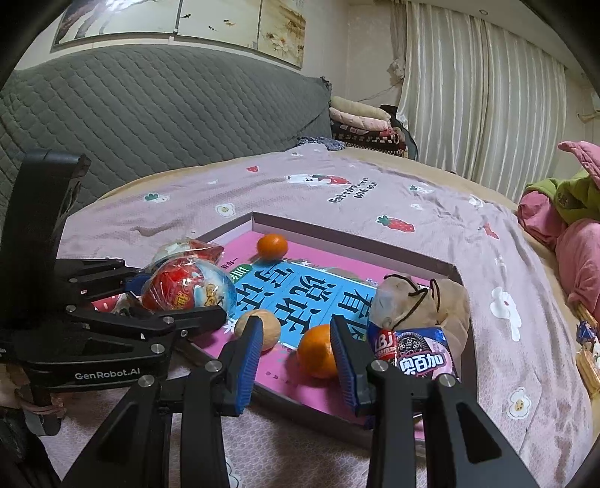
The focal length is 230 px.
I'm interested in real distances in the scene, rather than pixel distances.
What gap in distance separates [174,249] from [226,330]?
9.0 cm

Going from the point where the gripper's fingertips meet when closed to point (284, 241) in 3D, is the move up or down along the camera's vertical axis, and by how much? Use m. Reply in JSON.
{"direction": "up", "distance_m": 0.061}

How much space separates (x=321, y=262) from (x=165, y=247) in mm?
180

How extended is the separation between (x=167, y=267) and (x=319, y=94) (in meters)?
1.810

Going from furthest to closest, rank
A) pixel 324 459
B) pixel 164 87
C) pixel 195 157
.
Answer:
pixel 195 157 > pixel 164 87 > pixel 324 459

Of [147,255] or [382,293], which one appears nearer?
[382,293]

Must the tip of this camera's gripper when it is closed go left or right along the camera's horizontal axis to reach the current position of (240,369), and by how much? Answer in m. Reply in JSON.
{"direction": "left", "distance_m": 0.022}

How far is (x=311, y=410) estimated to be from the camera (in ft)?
0.333

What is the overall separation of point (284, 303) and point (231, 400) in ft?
0.498

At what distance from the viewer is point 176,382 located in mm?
69

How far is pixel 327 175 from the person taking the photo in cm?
64.4

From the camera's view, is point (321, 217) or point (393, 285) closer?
point (393, 285)

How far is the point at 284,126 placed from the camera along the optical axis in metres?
1.160

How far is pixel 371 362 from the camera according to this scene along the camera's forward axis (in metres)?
0.081

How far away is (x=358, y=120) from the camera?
5.066 ft

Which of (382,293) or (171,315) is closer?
(171,315)

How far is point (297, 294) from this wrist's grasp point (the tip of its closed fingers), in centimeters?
9.9

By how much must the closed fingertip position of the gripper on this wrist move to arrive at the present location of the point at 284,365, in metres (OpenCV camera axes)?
(-0.011, 0.039, 0.027)

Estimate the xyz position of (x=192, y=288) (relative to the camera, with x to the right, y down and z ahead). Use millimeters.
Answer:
(-72, 18, 145)

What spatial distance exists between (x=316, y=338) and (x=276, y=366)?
4.2 centimetres

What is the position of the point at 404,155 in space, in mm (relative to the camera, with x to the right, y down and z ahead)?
(999, -1008, 1828)

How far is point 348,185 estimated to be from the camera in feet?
1.859

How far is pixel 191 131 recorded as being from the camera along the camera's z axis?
70.5cm

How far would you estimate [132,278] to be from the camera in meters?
0.148

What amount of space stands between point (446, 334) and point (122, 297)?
0.298 m

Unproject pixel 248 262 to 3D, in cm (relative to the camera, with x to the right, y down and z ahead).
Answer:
(-6.0, -0.1, 27.7)

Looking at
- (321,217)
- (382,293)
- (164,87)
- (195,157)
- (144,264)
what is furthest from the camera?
(195,157)
